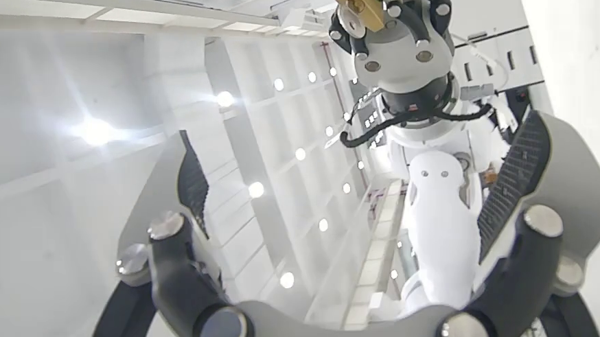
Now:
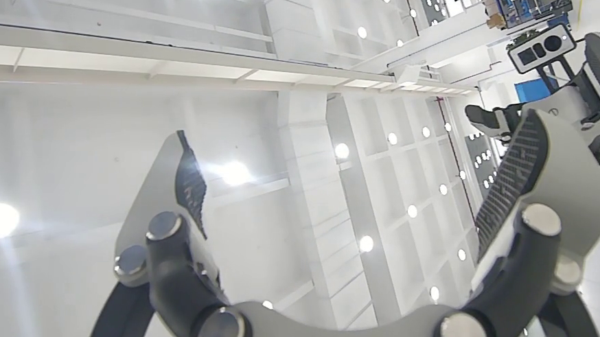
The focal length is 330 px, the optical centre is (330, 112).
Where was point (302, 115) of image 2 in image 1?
[176, 62]
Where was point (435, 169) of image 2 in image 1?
[322, 113]
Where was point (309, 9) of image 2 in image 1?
out of view
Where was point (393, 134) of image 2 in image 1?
[279, 80]
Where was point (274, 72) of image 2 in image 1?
[137, 11]
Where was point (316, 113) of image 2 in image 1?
[192, 59]
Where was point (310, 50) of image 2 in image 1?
out of view
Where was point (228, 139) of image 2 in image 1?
[85, 93]
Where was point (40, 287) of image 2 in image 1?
out of view
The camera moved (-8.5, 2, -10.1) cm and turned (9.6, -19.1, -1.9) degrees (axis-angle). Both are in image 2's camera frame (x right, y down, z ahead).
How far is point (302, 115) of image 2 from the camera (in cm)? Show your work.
Same point in image 1: (176, 62)
Lens distortion: small
With the camera's turn undone = (176, 62) rotated by (-9.6, 19.1, 1.9) degrees = (298, 117)
Shift in x = 298 − 302 = -4 px, too small to triangulate
Depth by eye ≈ 464.6 cm
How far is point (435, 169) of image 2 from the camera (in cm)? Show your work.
Same point in image 1: (322, 113)
Lens distortion: small
With the camera's turn undone = (322, 113) rotated by (-9.6, 19.1, 1.9) degrees = (435, 172)
Shift in y = 172 − 169 = 3 px, too small to triangulate
Depth by eye ≈ 657.1 cm
